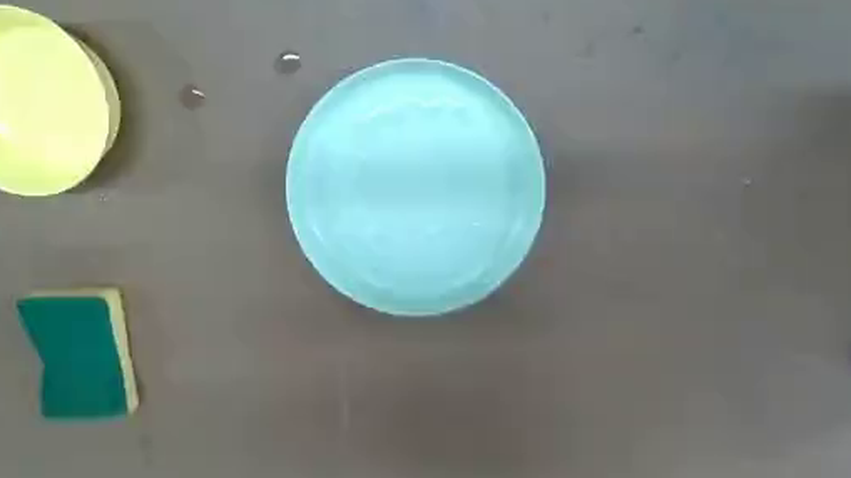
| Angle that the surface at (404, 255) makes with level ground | 3° |
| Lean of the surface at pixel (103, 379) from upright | 87° |
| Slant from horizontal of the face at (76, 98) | 3° |
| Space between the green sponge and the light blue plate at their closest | 6 in |
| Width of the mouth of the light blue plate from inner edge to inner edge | 7 in |
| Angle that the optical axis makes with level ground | 76° |
